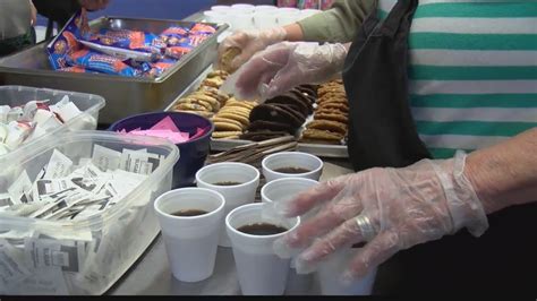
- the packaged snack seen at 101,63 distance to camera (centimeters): 156
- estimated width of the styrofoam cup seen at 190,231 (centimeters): 9
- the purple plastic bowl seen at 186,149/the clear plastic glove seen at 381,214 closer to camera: clear plastic glove
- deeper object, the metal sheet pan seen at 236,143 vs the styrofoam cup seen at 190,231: metal sheet pan
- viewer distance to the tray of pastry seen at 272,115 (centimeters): 143
